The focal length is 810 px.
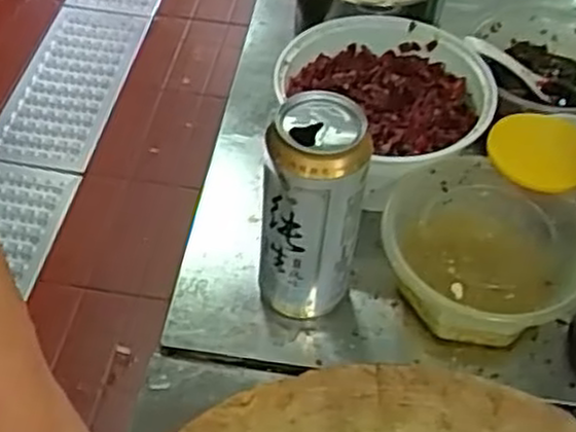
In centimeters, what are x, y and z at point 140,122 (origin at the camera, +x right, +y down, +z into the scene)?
(-35.7, -22.5, 194.5)

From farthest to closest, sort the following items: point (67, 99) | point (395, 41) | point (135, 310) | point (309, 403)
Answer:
point (67, 99), point (135, 310), point (395, 41), point (309, 403)

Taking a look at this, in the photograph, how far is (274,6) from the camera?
84.2 cm

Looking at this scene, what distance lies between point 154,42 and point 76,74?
0.733ft

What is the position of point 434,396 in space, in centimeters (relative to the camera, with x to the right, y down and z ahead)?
(8.6, 10.6, 47.6)

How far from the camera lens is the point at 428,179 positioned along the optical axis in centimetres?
60.0

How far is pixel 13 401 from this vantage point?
383mm

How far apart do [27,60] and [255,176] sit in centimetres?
154.0

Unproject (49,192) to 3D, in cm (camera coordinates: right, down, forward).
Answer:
(-51.6, -5.0, 174.0)

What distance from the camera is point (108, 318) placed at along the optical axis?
60.50 inches

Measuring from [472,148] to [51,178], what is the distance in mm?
1340

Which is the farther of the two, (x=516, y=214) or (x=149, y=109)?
(x=149, y=109)

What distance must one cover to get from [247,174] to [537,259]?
263 mm

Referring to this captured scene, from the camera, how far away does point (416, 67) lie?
2.262 feet

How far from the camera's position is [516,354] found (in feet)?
1.874

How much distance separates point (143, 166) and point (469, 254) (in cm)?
134.5

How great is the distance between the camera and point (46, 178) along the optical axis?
177.1 cm

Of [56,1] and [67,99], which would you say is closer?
[67,99]

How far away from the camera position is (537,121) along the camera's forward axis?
0.625 m

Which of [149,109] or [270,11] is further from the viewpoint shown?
[149,109]

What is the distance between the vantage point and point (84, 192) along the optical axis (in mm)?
1756

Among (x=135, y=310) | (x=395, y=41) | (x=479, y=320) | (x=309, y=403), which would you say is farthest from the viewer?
(x=135, y=310)

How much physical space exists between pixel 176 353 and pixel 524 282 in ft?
0.796
